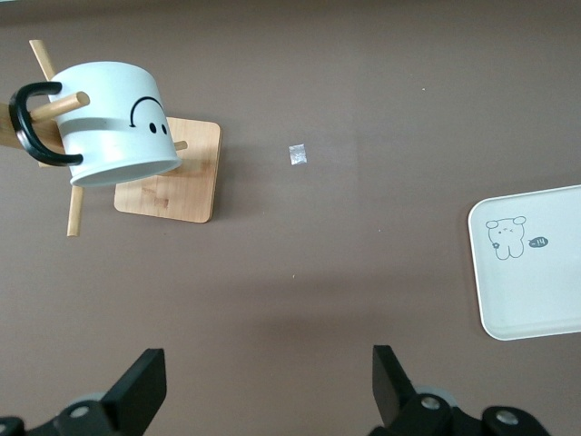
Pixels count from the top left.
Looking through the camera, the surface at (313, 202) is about 21.7 inches away.
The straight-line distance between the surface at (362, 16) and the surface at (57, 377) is 30.4 inches.
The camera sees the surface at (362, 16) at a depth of 21.1 inches.
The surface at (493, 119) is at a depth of 20.8 inches.
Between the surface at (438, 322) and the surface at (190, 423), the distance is 17.2 inches.
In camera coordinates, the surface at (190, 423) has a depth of 22.8 inches.
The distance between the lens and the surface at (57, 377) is 23.3 inches.
